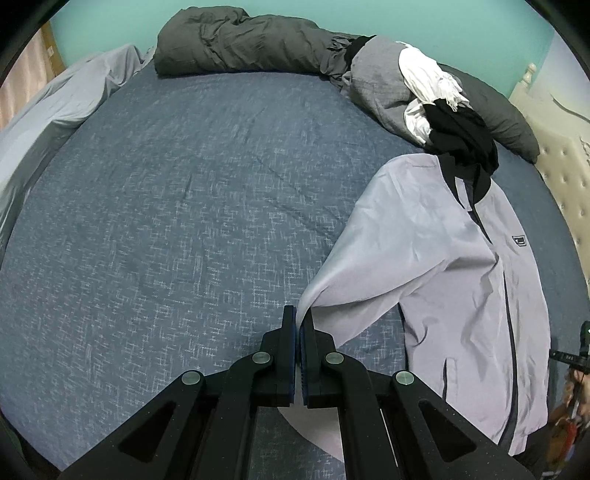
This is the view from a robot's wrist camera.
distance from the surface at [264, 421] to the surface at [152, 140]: 498 mm.
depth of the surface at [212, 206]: 294 mm.
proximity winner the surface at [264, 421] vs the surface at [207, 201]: The surface at [264, 421].
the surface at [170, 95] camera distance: 426 mm.
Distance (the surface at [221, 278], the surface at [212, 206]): 107 mm.
